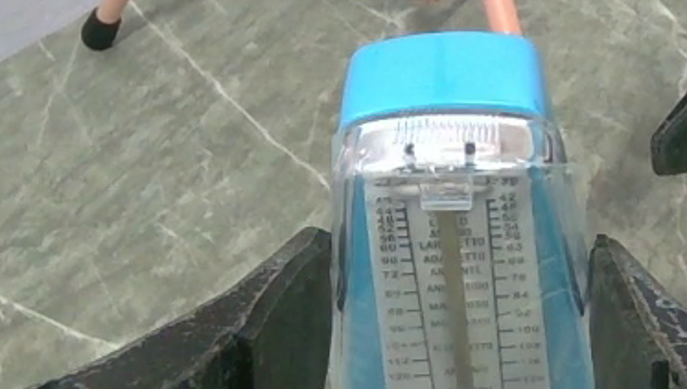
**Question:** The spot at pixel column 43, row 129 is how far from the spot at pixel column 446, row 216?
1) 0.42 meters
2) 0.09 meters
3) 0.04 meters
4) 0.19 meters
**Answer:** 1

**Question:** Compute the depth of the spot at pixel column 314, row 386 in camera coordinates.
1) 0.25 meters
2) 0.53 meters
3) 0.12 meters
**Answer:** 3

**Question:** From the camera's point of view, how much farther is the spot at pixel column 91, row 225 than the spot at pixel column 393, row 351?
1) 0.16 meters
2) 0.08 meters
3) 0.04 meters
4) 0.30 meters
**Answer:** 4

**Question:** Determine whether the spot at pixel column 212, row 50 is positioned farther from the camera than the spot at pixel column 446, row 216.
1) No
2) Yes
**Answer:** 2

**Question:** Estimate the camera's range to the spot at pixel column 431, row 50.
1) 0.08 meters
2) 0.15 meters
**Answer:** 2

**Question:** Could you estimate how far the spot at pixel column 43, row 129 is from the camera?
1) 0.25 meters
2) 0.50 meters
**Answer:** 2

